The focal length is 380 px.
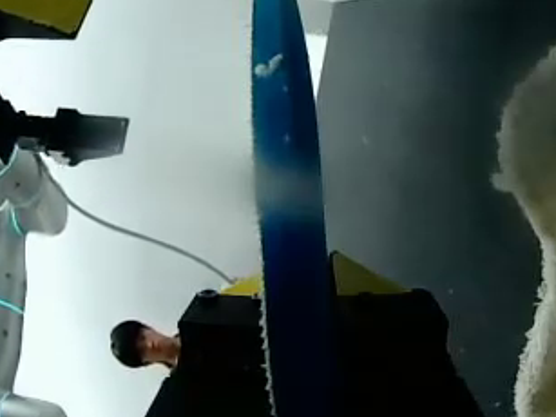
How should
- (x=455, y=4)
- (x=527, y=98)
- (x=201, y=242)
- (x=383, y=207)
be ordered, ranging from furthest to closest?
(x=201, y=242), (x=383, y=207), (x=455, y=4), (x=527, y=98)

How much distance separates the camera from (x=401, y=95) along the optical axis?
349 mm

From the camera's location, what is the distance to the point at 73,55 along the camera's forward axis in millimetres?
1210

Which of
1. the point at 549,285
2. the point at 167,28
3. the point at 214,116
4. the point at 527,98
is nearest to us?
the point at 527,98

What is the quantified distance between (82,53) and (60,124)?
50.99 inches

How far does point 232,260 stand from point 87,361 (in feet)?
3.029

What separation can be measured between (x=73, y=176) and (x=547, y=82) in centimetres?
156.7

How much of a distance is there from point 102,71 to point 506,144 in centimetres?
144.2

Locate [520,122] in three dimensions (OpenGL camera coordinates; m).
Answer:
(0.068, 0.021, -0.090)

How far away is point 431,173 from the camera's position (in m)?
0.297

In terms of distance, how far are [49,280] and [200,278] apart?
0.670m

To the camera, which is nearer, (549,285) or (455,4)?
(549,285)

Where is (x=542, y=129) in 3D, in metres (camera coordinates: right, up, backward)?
(0.074, 0.019, -0.087)

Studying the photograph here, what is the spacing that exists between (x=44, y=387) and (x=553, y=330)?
7.543 feet

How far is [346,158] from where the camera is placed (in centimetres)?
49.1

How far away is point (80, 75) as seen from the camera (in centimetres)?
124.6

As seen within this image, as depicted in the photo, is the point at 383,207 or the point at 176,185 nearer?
the point at 383,207

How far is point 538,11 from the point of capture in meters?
0.169

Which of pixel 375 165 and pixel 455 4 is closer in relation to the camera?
pixel 455 4

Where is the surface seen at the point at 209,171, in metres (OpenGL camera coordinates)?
(-0.273, 0.141, -1.500)

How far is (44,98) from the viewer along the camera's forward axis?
1263mm

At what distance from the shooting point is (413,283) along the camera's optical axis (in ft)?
1.040

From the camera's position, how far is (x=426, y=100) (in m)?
0.305
